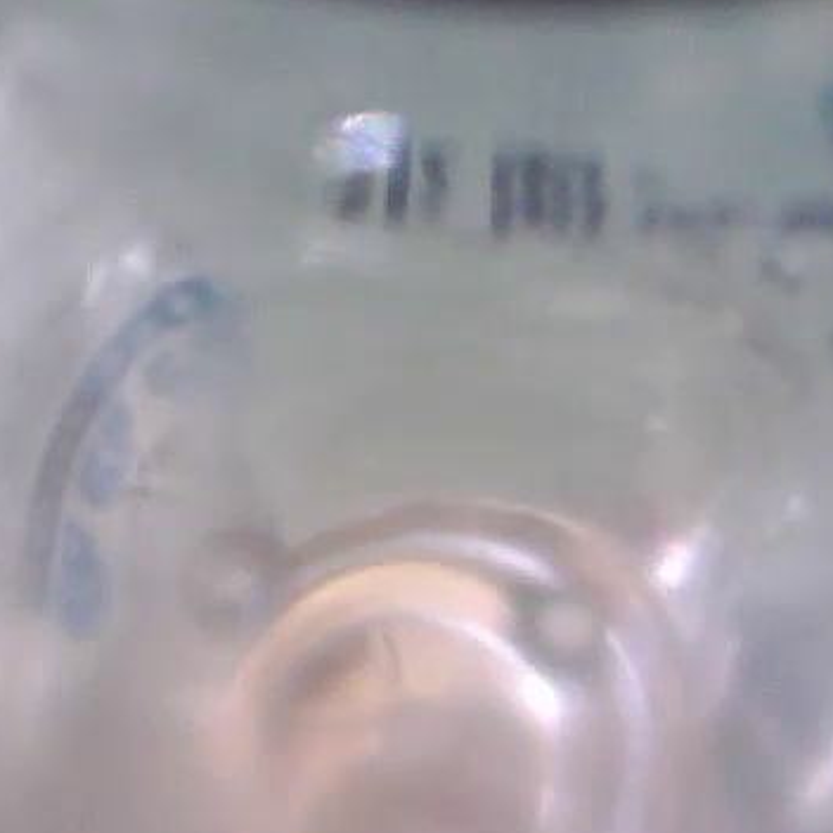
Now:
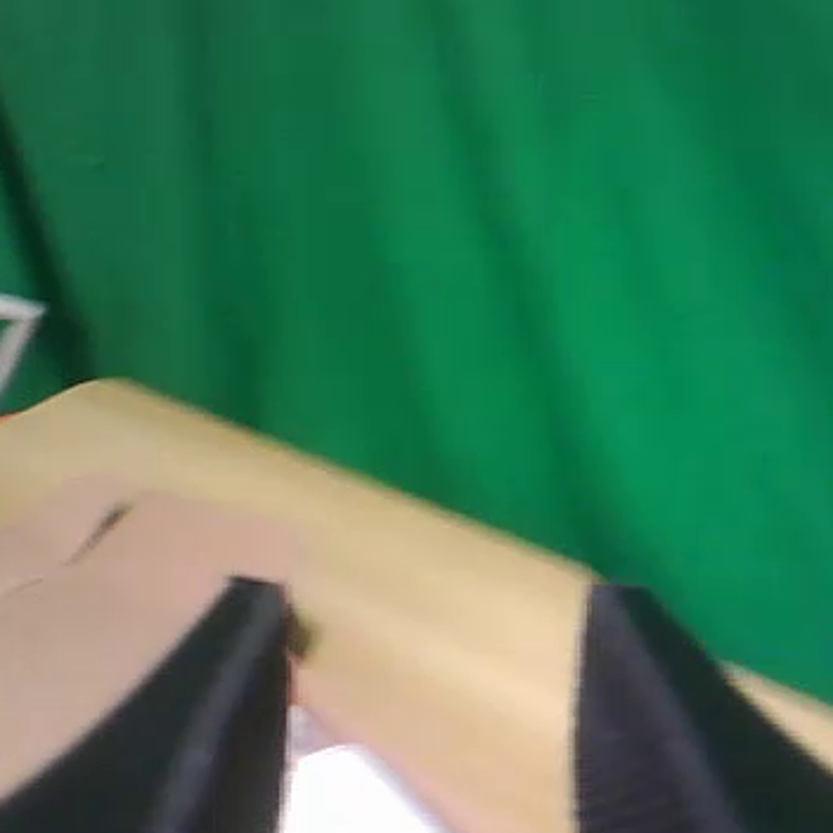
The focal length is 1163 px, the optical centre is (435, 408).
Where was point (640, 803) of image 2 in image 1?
on the gripper
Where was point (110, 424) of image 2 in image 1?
out of view
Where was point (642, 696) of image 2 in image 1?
on the gripper
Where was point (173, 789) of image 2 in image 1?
on the gripper
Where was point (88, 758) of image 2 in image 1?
on the gripper
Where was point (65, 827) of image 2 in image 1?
on the gripper
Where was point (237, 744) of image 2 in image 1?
on the gripper
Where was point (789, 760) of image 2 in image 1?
on the gripper
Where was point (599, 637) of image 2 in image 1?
on the gripper
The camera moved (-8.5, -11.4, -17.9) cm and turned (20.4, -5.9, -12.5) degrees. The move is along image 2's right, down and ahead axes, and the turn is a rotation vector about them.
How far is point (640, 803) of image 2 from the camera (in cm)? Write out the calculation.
Match in image 1: it moves with the camera, so can't triangulate
Depth ≈ 9.6 cm
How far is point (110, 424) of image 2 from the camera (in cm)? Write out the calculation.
Match in image 1: out of view, so can't triangulate
Depth ≈ 98.0 cm
